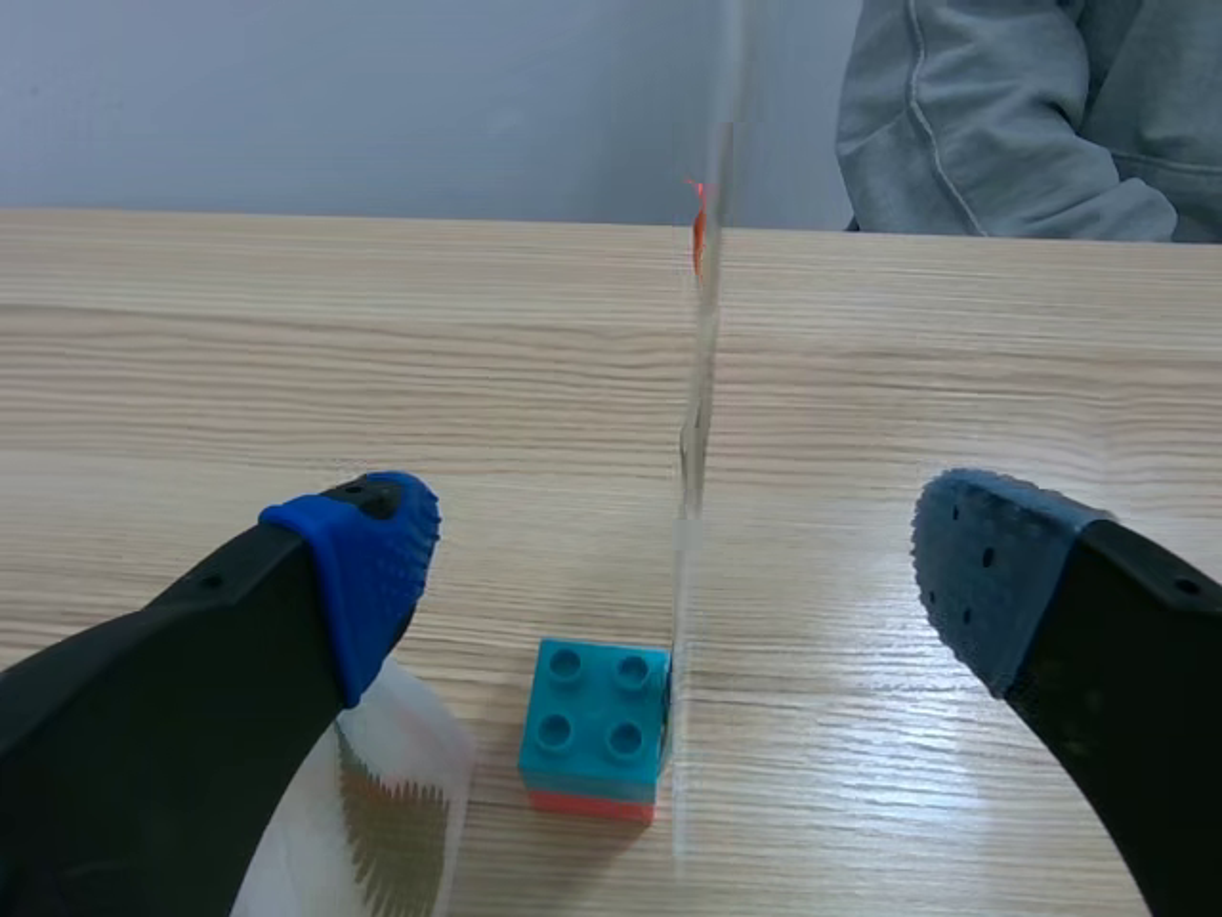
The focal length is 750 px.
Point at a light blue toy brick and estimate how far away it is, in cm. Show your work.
Location: (596, 717)
Opposite edges: (587, 795), (602, 643)
Span in pixels = sqrt((602 - 587)^2 + (795 - 643)^2) = 153 px
Real span: about 3.5 cm
Depth = focal length * real span / span in pixels = 750 * 3.5 / 153 = 17.2 cm
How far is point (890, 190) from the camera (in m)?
0.54
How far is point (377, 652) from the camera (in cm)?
10.7
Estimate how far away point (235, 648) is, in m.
0.08
